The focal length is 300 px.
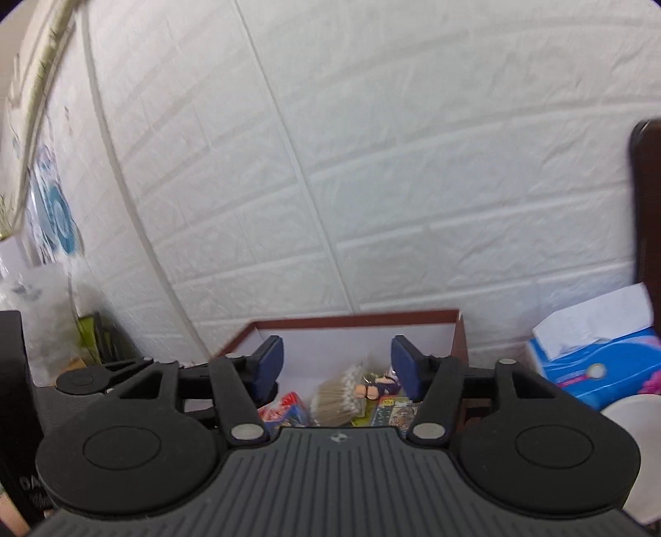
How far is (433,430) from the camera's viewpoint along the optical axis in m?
0.057

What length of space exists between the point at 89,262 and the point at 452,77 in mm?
849

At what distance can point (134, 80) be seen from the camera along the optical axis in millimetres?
323

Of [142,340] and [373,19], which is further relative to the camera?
[142,340]

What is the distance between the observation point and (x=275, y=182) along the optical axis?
31.8 centimetres

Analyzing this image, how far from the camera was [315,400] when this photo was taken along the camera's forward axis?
34.3 cm

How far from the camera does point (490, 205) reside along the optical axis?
249mm

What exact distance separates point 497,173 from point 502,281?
0.345ft

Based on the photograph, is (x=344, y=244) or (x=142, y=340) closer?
(x=344, y=244)

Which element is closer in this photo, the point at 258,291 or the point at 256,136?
the point at 256,136

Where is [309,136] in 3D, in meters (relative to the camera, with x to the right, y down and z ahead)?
(-0.029, -0.128, 0.282)

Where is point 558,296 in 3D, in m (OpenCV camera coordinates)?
(0.220, 0.029, 0.254)

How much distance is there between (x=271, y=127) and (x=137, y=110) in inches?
9.89

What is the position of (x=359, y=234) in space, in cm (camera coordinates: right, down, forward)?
(2.0, -3.4, 31.0)

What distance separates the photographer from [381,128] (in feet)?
0.837

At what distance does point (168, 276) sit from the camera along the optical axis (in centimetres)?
46.8

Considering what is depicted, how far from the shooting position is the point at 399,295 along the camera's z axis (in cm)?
32.3

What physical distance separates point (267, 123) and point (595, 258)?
35.7 centimetres

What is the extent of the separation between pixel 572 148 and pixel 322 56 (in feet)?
0.788

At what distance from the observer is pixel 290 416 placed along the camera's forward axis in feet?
1.061

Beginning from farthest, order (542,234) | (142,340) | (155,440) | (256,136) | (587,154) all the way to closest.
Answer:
1. (142,340)
2. (256,136)
3. (542,234)
4. (587,154)
5. (155,440)

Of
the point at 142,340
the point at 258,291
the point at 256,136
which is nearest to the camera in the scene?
the point at 256,136

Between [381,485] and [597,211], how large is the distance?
0.969ft
